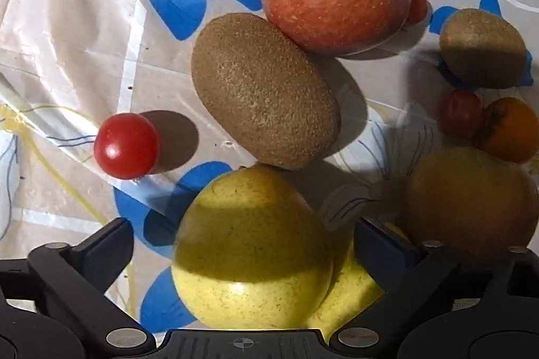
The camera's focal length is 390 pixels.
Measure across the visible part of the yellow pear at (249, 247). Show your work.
Real size ≈ 5.6 cm
Edges: (174, 247), (329, 247)
Size in pixels = 329 - 174 = 155 px
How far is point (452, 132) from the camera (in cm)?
19.7
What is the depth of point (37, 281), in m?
0.078
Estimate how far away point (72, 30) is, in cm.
16.2
